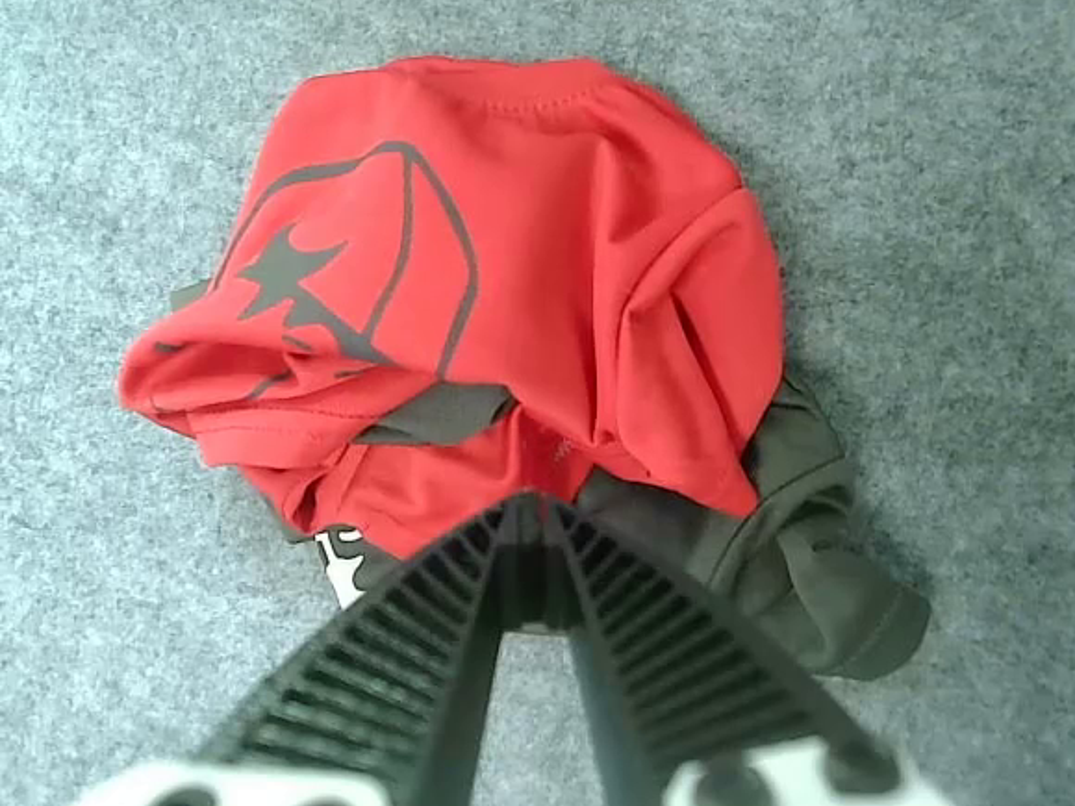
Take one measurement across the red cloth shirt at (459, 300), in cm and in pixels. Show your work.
Actual size ≈ 18.1 cm
Edges: (139, 340), (776, 262)
Size in pixels = √((776 − 139)² + (340 − 262)²) = 642 px
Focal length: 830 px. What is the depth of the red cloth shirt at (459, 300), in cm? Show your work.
Depth = focal length × actual size ÷ size in pixels = 830 × 18.1 ÷ 642 = 23.4 cm
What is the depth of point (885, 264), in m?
0.284
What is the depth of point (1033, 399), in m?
0.276
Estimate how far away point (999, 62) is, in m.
0.284
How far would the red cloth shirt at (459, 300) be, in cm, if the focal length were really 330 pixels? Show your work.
Depth = focal length × actual size ÷ size in pixels = 330 × 18.1 ÷ 642 = 9.3 cm
